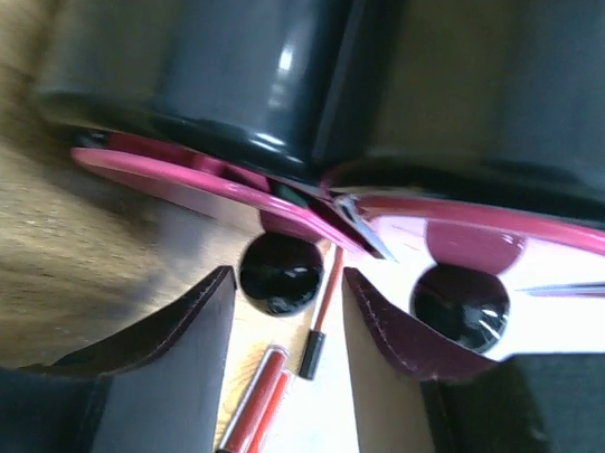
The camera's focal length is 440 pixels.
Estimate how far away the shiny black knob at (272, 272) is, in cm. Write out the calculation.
Real size ≈ 2.8 cm
Opposite edges: (240, 262), (318, 288)
Size in the image = √((318 − 240)² + (288 − 262)²) = 82 px
Distance = focal length × real size ÷ size in the image = 440 × 2.8 ÷ 82 = 15.0 cm
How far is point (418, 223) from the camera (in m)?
0.078
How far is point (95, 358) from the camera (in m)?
0.075
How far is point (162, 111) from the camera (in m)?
0.065
